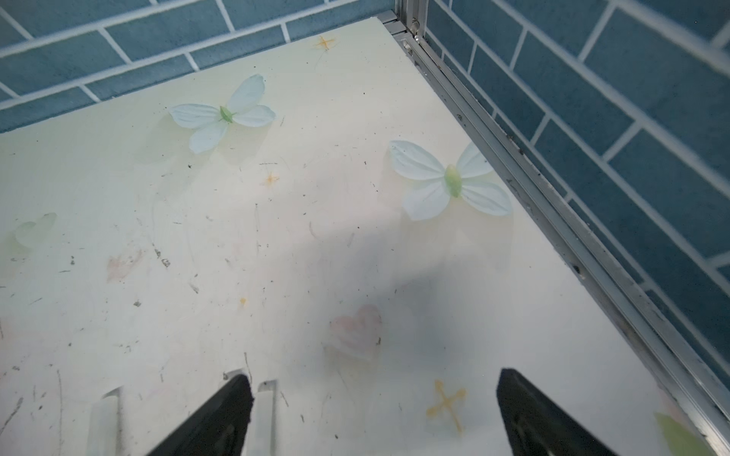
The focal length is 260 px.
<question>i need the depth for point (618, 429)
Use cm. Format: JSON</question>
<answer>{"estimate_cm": 14.5}</answer>
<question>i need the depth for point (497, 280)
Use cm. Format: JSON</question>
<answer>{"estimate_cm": 18.5}</answer>
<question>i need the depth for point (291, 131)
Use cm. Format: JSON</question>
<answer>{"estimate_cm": 26.2}</answer>
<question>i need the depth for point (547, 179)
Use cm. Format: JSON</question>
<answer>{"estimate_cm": 27.4}</answer>
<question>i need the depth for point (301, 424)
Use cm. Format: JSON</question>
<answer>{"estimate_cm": 15.5}</answer>
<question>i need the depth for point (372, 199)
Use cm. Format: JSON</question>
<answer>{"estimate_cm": 22.1}</answer>
